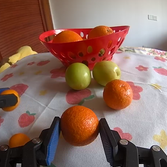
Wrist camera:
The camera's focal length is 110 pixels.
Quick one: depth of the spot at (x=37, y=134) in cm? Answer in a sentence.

The range from the camera to the spot at (x=37, y=134) is 13.9 cm.

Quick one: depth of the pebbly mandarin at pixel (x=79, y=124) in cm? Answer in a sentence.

The range from the camera to the pebbly mandarin at pixel (x=79, y=124) is 9.8 cm.

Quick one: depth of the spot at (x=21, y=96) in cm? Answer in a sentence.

The range from the camera to the spot at (x=21, y=96) is 22.0 cm.

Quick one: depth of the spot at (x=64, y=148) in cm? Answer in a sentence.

The range from the camera to the spot at (x=64, y=148) is 12.0 cm.

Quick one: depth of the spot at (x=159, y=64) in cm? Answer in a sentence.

The range from the camera to the spot at (x=159, y=64) is 28.2 cm.

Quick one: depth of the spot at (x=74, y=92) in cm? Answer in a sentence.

The range from the camera to the spot at (x=74, y=92) is 21.4 cm.

